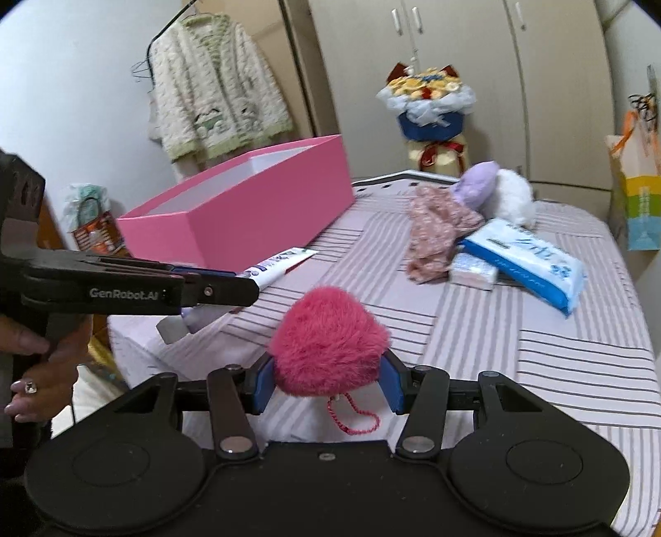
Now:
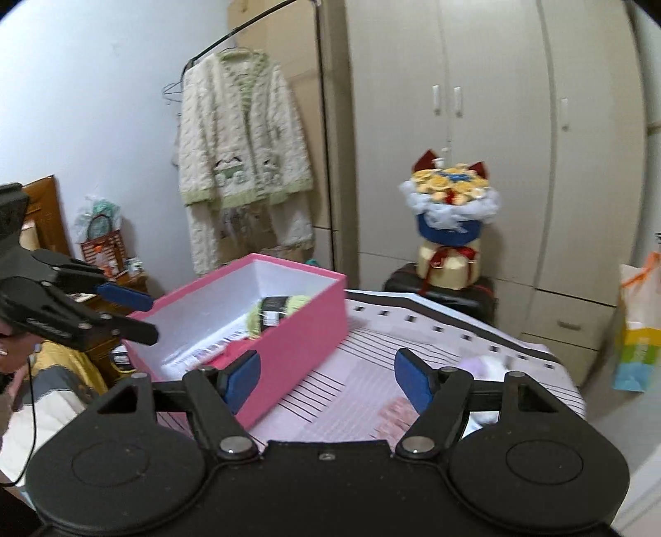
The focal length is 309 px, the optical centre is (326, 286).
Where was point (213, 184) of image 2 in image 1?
[196, 136]
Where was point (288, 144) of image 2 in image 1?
[262, 91]
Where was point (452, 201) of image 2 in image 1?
[430, 97]
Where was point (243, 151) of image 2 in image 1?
[220, 102]
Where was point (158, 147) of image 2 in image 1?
[134, 126]
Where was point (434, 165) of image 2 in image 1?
[406, 73]
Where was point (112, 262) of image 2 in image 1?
[108, 242]
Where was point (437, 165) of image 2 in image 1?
[409, 72]
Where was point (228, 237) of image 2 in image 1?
hidden
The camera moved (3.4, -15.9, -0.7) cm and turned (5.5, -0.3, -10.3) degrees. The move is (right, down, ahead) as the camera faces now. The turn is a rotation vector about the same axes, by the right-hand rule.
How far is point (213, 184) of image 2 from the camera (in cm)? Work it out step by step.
Match in image 1: (196, 136)
Lens distortion: too large to triangulate
Estimated depth ≈ 101.7 cm
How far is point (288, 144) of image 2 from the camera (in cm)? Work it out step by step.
Match in image 1: (262, 91)
Lens distortion: too large to triangulate
Estimated depth ≈ 116.7 cm
